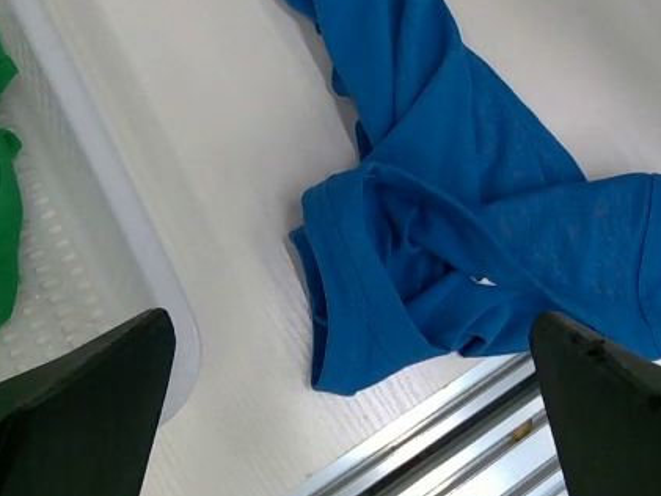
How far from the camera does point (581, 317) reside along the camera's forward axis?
37.8 cm

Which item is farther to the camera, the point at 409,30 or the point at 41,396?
the point at 409,30

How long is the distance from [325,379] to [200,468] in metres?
0.091

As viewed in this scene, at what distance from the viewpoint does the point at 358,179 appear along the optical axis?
1.113ft

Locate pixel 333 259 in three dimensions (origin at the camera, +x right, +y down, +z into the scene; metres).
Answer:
(0.002, 0.007, 0.350)

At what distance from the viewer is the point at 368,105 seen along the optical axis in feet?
1.262

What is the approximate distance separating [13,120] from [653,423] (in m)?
0.383

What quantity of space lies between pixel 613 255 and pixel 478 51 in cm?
17.3

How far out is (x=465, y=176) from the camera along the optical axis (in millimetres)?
387

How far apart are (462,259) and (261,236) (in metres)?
0.127

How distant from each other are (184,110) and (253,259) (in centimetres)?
10.6

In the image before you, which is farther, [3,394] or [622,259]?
[622,259]

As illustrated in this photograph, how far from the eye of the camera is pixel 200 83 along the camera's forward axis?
401 mm

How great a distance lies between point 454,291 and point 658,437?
0.293 meters

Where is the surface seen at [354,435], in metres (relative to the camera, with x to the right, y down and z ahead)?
(0.015, 0.117, 0.381)

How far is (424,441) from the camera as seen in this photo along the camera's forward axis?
0.389 meters

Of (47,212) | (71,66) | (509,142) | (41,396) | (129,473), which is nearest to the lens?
(41,396)

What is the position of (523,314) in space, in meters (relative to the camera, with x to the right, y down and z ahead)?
(0.123, 0.042, 0.383)

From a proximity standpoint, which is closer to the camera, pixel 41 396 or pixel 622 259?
pixel 41 396

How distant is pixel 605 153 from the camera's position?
43.9 cm

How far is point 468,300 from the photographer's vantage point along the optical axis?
375 mm

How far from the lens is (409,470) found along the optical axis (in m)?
0.386

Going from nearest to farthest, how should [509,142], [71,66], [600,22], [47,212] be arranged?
[71,66], [47,212], [509,142], [600,22]
